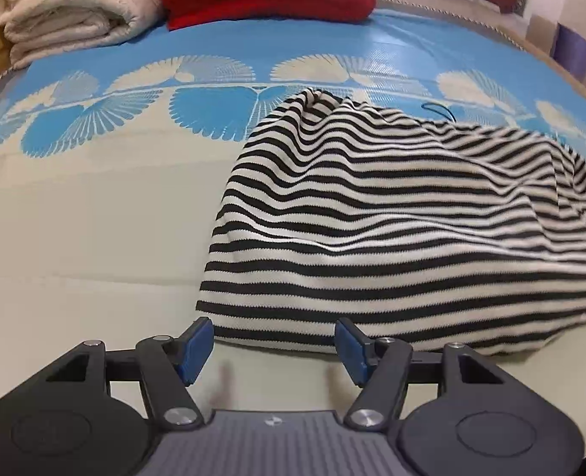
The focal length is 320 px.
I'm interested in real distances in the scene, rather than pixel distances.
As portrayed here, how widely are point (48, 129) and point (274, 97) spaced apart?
1.308ft

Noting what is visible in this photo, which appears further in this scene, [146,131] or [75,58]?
[75,58]

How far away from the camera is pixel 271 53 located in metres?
0.556

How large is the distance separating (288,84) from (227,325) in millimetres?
402

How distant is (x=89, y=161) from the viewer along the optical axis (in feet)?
1.154

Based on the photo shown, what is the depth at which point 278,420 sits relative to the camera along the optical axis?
5.9 centimetres

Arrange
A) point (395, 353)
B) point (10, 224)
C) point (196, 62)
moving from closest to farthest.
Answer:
point (395, 353)
point (10, 224)
point (196, 62)

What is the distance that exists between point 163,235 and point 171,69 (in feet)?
1.341

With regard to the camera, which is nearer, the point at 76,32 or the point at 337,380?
the point at 337,380

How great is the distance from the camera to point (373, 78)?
50.8 cm

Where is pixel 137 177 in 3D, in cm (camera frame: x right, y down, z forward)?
(-17.9, -7.2, 33.3)

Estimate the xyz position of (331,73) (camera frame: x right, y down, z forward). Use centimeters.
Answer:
(7.0, -29.2, 50.6)

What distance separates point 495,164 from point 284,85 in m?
0.336

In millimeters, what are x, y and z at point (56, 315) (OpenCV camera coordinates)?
(-216, 70, 226)

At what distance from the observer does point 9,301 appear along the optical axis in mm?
226

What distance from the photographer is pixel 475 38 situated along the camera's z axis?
0.833m

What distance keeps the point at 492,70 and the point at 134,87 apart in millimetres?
856

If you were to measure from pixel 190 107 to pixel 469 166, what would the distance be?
37.8 centimetres

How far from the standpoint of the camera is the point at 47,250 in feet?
0.874

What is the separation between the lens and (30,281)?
243mm

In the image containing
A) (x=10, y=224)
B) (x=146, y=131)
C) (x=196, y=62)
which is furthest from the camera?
(x=196, y=62)

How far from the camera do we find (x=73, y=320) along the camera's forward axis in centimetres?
22.6

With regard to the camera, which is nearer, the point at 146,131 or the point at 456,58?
the point at 146,131
